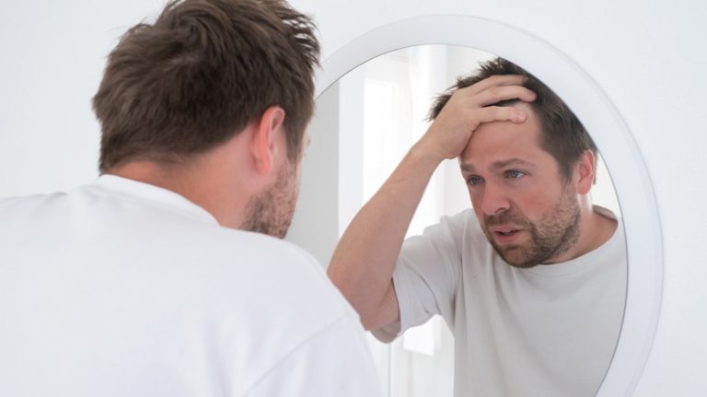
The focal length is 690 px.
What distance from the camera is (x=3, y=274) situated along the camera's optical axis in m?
0.65

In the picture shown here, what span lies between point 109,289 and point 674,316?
0.66 m

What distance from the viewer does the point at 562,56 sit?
901mm

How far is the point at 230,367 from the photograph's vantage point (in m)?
0.59

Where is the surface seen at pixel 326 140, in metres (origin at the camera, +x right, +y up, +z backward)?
(-0.04, 0.10, -1.14)

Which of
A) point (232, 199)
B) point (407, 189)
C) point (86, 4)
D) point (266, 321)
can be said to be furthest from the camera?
point (86, 4)

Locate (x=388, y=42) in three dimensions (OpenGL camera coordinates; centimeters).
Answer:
(5, 24, -107)

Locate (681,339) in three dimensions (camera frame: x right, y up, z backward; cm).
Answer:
(40, -17, -85)

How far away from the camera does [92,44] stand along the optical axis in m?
1.53

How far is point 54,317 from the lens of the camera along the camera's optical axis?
2.00 ft

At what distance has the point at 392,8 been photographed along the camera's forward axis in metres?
1.09

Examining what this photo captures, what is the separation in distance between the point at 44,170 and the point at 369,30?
0.95 m

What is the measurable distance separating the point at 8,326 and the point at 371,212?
0.54m

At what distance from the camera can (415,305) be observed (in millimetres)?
1026

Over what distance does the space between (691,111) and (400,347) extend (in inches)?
20.3

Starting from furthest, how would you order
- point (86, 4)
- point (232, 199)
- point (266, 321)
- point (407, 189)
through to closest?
point (86, 4), point (407, 189), point (232, 199), point (266, 321)

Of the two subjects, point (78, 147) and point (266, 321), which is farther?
point (78, 147)

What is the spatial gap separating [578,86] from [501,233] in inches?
8.8

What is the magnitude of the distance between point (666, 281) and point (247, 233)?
540 millimetres

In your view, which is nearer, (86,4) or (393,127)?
(393,127)

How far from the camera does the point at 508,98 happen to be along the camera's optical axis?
36.6 inches

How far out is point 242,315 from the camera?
1.93 feet
